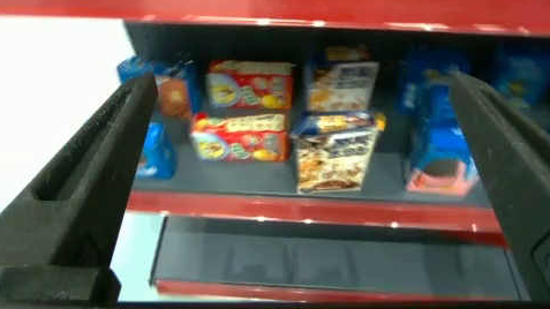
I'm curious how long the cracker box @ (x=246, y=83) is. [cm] about 14.7 centimetres
